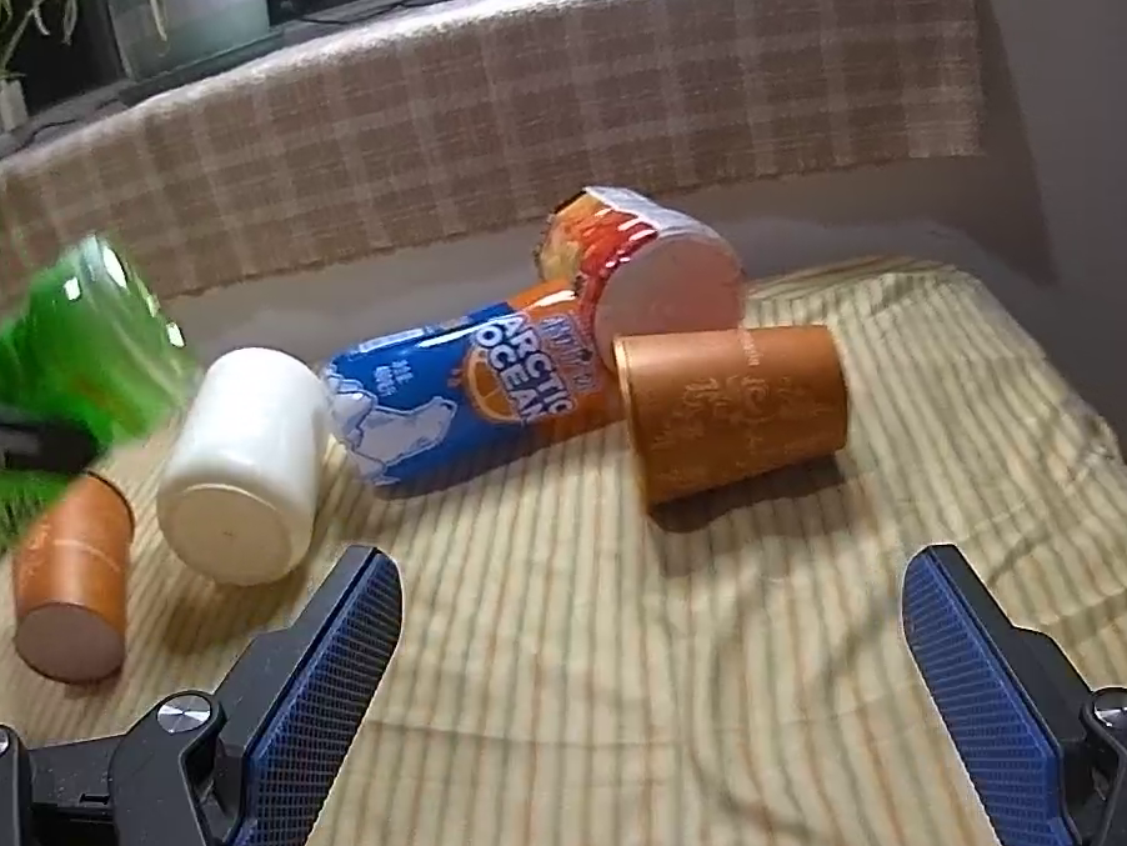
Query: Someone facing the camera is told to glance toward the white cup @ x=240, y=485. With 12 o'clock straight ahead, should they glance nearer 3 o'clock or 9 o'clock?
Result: 3 o'clock
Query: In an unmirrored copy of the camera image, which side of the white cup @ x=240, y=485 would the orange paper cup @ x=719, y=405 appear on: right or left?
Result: right
